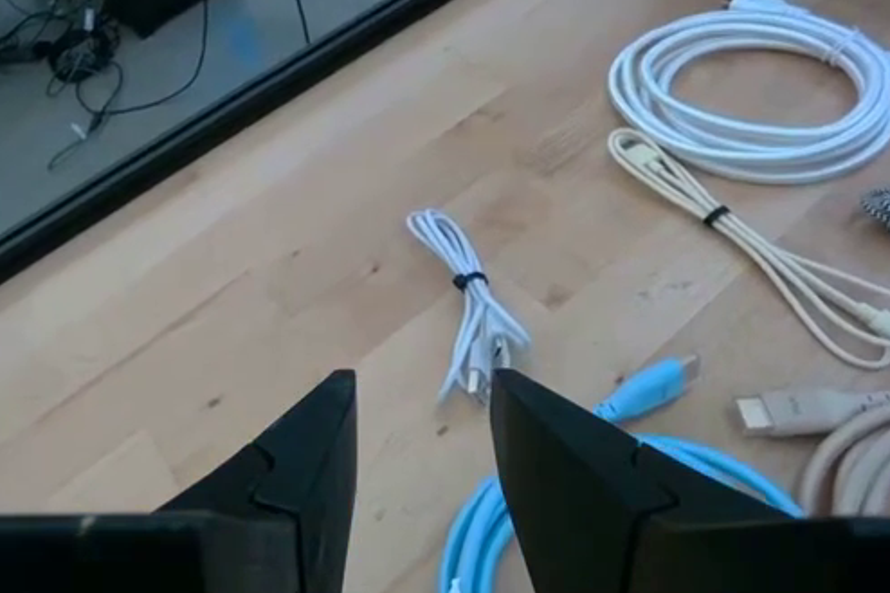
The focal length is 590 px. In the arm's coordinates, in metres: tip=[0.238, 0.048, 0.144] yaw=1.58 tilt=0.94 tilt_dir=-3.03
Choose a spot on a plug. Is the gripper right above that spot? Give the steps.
Plug: pixel (788, 413)
Spot straight below the gripper: (449, 541)
Gap right in the picture ≈ 0.141 m
Gap up in the picture ≈ 0.043 m
Picture right, in the arm's axes = (cos(yaw), sin(yaw)) = (cos(1.58), sin(1.58)) = (-0.009, 1.000)
Picture up, in the arm's axes = (-sin(yaw), cos(yaw)) = (-1.000, -0.009)
Move = gap right × picture right + gap up × picture up = 0.141 × (-0.009, 1.000) + 0.043 × (-1.000, -0.009) = (-0.044, 0.141) m
New position = tip + move = (0.238, 0.048) + (-0.044, 0.141) = (0.194, 0.189) m
Distance to move = √((-0.044)² + 0.141²) = 0.148 m
Lined up (within 0.02 m)? 0.148 ≥ 0.02, so no
